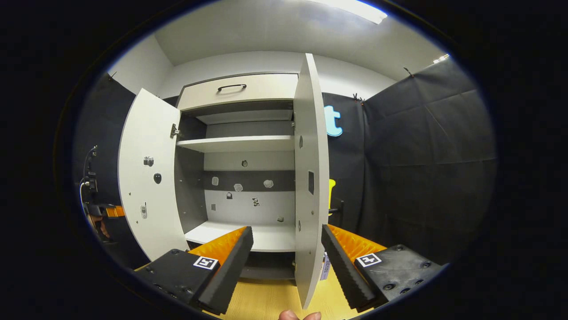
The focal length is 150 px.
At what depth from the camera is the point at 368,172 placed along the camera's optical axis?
0.974 ft

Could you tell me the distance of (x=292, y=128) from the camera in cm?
22.6

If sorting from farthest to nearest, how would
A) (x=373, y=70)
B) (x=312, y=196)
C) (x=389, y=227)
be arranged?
(x=373, y=70) > (x=389, y=227) > (x=312, y=196)

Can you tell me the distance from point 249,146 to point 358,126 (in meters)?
0.287

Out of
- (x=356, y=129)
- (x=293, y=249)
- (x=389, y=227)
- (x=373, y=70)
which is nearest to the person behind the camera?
(x=293, y=249)

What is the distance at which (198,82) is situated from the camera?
137 millimetres

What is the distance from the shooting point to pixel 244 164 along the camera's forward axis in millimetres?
225

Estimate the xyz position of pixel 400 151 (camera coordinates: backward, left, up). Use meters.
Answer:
(-0.206, -0.220, 0.026)

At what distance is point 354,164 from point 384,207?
0.447 ft

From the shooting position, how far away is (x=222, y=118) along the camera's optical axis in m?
0.193

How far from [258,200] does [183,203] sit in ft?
0.393

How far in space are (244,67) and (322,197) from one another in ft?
1.866

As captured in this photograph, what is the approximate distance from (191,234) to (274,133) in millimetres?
216

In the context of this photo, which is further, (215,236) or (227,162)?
(227,162)

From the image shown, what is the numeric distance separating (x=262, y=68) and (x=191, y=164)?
0.493 meters

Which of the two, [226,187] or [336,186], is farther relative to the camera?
[336,186]

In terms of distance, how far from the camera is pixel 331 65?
1.941 feet

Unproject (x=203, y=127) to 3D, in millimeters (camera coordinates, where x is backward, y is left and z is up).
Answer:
(-203, 136, 67)

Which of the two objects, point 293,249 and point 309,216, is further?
point 293,249

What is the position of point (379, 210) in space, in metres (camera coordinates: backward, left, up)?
(-0.250, -0.209, -0.118)

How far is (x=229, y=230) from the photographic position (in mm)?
180

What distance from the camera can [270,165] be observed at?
0.228 metres

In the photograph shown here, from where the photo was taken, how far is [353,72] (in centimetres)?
61.9
